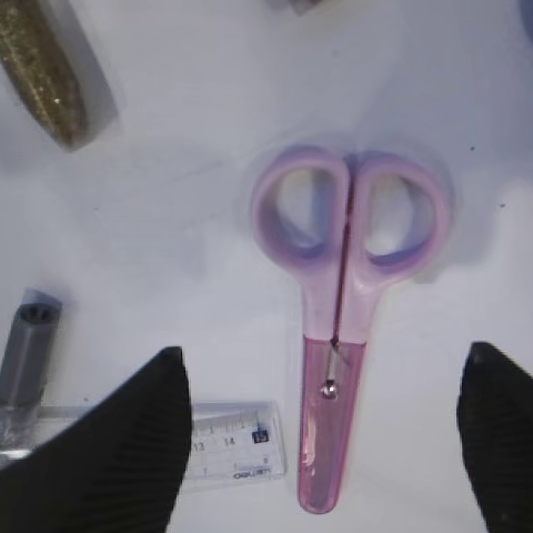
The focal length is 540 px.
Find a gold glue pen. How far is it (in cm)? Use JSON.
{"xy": [36, 67], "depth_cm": 12.9}
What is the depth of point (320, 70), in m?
0.134
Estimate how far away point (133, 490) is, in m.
0.089
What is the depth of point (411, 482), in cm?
18.4
